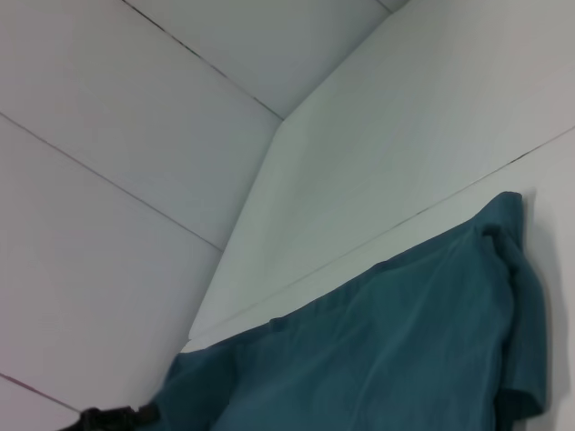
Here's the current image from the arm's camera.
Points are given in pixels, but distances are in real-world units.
Measure the spot at pixel (457, 161) to the spot at pixel (449, 36), straight line.
Answer:
26.9 cm
Hey, which is nearer the camera, the spot at pixel (449, 36) or the spot at pixel (457, 161)?
Answer:
the spot at pixel (457, 161)
Could you figure out which of the spot at pixel (366, 243) and the spot at pixel (192, 242) is farther away?
Answer:
the spot at pixel (192, 242)
does the spot at pixel (97, 55) sit further than 60 cm away from the lens
(yes/no)
Answer:
yes
What distance is the spot at pixel (140, 303) from the camera at?
Answer:
99.1 cm
Distance from the spot at pixel (192, 242) to the spot at pixel (366, 243)?
Answer:
56.7 cm
